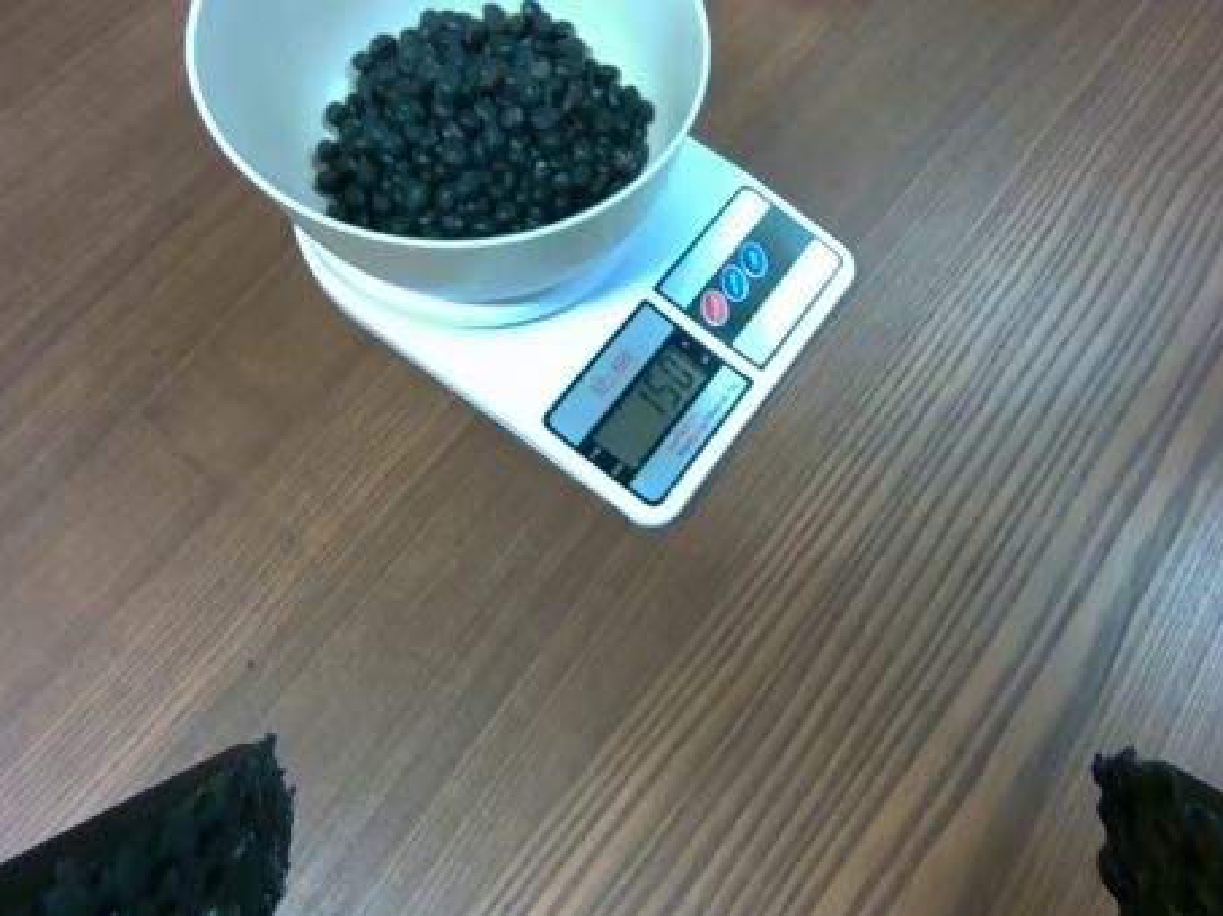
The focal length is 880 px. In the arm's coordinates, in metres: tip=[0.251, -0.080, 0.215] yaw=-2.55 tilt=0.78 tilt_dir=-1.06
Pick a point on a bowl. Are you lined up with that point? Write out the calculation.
Bowl: pixel (270, 49)
Going straight down, the gripper lands at: (659, 785)
Gap right in the picture ~ -0.147 m
Gap up in the picture ~ 0.244 m
Picture right, in the arm's axes = (cos(yaw), sin(yaw)) = (cos(-2.55), sin(-2.55)) = (-0.830, -0.558)
Picture up, in the arm's axes = (-sin(yaw), cos(yaw)) = (0.558, -0.830)
Move = gap right * picture right + gap up * picture up = -0.147 * (-0.830, -0.558) + 0.244 * (0.558, -0.830) = (0.258, -0.120) m
Target = tip + move = (0.251, -0.080) + (0.258, -0.120) = (0.509, -0.200) m
Distance to move = sqrt(0.258**2 + (-0.120)**2) = 0.285 m
Lined up (within 0.02 m)? 0.285 >= 0.02, so no
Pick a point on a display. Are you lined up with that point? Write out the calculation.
Display: pixel (672, 381)
Going straight down, the gripper lands at: (659, 785)
Gap right in the picture ~ 0.000 m
Gap up in the picture ~ 0.151 m
Picture right, in the arm's axes = (cos(yaw), sin(yaw)) = (cos(-2.55), sin(-2.55)) = (-0.830, -0.558)
Picture up, in the arm's axes = (-sin(yaw), cos(yaw)) = (0.558, -0.830)
Move = gap right * picture right + gap up * picture up = 0.000 * (-0.830, -0.558) + 0.151 * (0.558, -0.830) = (0.084, -0.125) m
Target = tip + move = (0.251, -0.080) + (0.084, -0.125) = (0.335, -0.205) m
Distance to move = sqrt(0.084**2 + (-0.125)**2) = 0.151 m
Lined up (within 0.02 m)? 0.151 >= 0.02, so no
